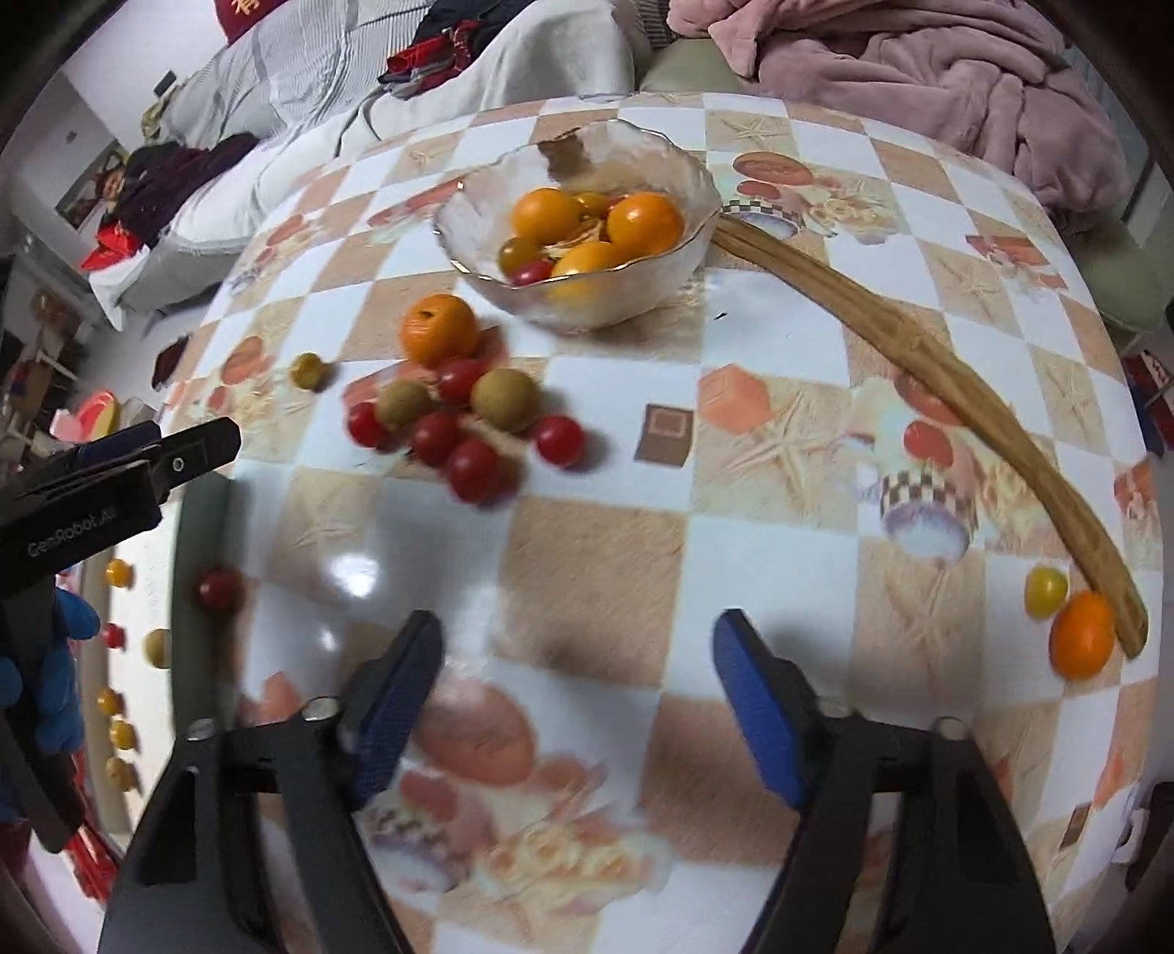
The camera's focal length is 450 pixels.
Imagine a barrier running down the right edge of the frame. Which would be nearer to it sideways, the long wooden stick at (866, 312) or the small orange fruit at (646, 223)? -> The long wooden stick
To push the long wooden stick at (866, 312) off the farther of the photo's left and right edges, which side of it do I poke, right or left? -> Right
